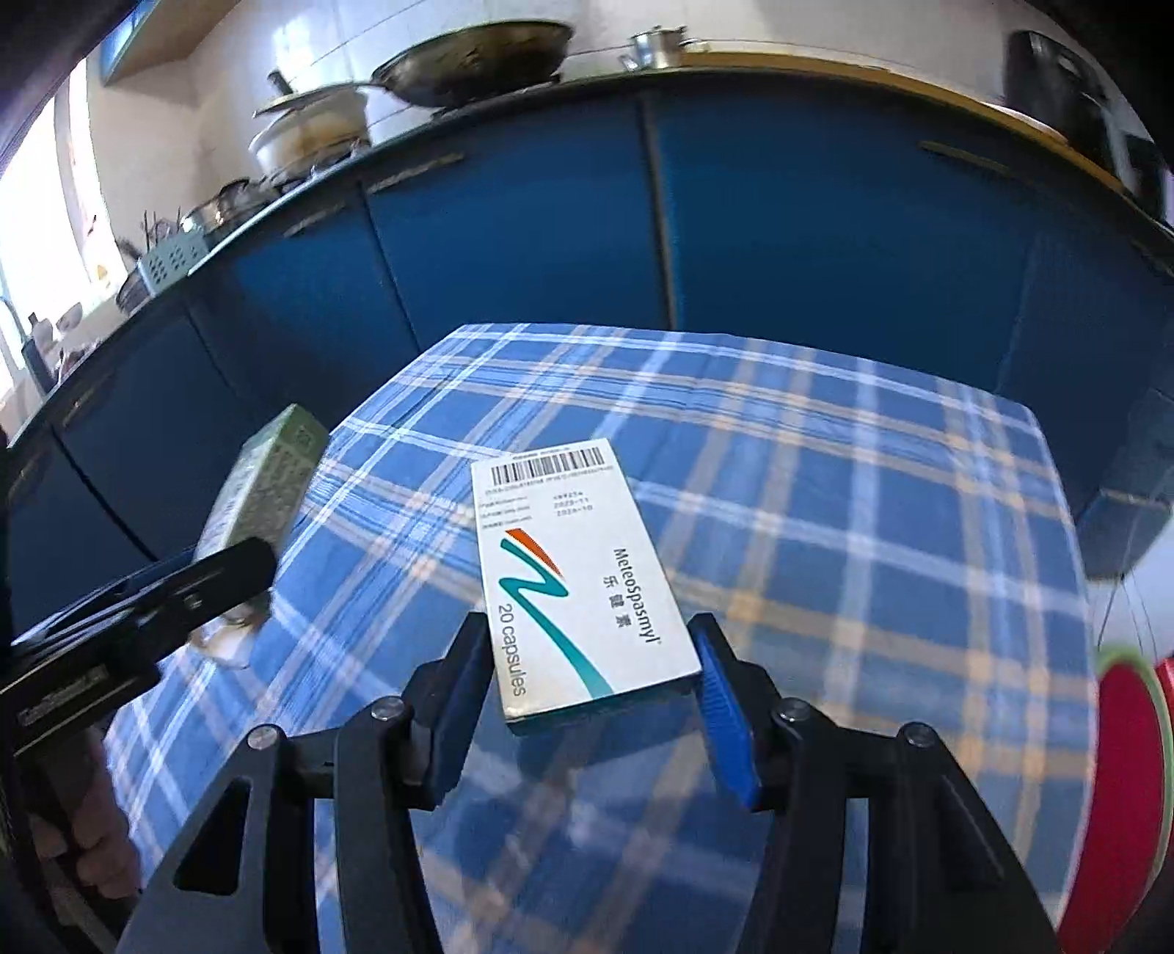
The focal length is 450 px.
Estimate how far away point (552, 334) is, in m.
0.384
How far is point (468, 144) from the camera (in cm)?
37.9
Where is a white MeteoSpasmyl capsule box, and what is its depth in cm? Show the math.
Position in the image: (585, 617)
Endpoints: (485, 598), (658, 558)
Span in the image = sqrt((658 - 485)^2 + (598 - 558)^2) = 178 px
Actual span: about 4.8 cm
Depth = focal length * actual span / span in the image = 450 * 4.8 / 178 = 12.1 cm
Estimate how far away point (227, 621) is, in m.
0.129
